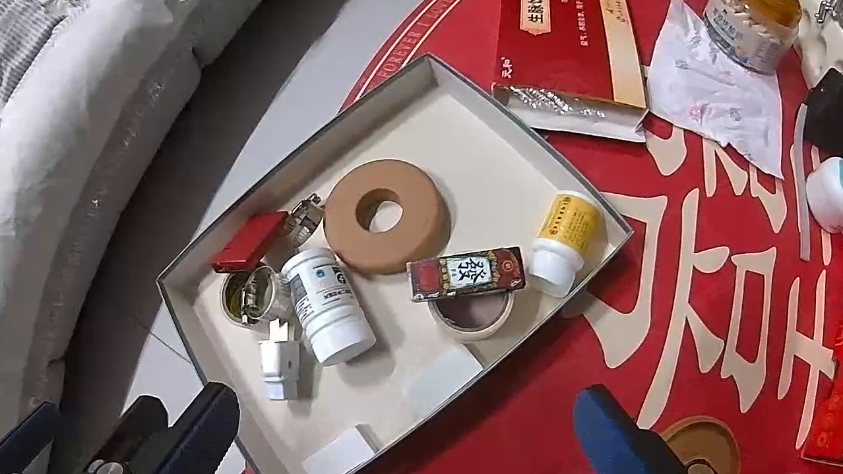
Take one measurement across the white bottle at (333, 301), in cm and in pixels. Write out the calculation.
True size ≈ 4.0 cm
Edges: (296, 318), (354, 292)
Size in the image = √((354 - 296)² + (318 - 292)²) = 64 px
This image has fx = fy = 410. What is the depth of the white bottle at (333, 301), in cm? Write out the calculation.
Depth = focal length · true size / size in the image = 410 · 4.0 / 64 = 25.6 cm
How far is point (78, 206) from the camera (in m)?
0.60
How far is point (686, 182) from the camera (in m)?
0.26
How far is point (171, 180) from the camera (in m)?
0.91
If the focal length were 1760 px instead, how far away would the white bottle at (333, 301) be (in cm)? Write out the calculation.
Depth = focal length · true size / size in the image = 1760 · 4.0 / 64 = 110.0 cm
